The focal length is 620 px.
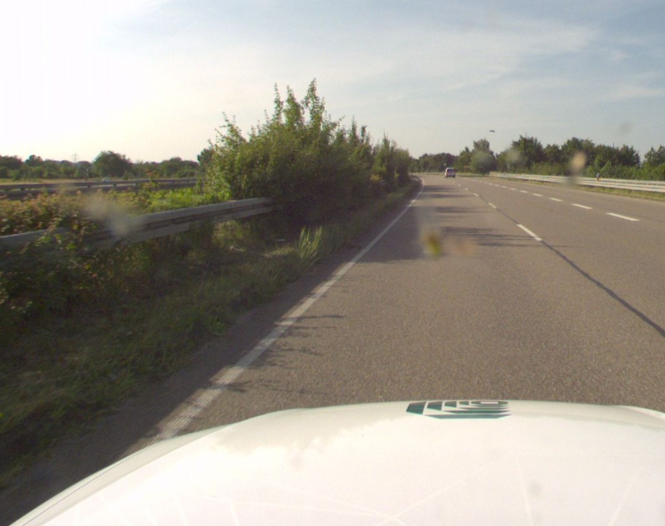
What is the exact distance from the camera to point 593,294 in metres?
7.34

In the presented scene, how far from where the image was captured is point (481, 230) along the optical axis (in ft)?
51.3

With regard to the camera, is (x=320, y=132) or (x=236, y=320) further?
(x=320, y=132)

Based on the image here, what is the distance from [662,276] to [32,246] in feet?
25.2

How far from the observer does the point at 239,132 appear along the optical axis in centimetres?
1270

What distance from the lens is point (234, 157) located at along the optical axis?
12.6 meters

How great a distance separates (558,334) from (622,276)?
3640 mm

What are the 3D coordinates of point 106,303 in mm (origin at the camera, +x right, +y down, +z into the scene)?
(-2094, 340, 6626)

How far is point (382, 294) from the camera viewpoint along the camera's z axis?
315 inches

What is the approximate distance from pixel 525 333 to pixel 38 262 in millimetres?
4194

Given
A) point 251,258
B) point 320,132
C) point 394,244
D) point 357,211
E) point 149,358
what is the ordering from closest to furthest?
1. point 149,358
2. point 251,258
3. point 394,244
4. point 320,132
5. point 357,211

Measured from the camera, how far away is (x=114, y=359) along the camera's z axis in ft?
16.4

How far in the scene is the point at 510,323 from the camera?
244 inches

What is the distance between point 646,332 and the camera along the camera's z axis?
18.5 ft

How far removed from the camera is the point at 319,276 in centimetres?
951

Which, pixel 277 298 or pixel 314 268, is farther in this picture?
pixel 314 268

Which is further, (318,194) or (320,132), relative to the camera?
(320,132)

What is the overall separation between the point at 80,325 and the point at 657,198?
28806 mm

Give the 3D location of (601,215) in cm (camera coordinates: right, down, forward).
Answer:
(919, -150, 1995)

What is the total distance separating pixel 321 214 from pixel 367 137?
11.7m

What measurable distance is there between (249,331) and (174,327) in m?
0.80

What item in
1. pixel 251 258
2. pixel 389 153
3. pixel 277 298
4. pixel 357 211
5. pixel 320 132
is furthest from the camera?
pixel 389 153

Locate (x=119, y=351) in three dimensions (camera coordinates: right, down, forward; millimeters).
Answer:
(-1517, 610, 5154)
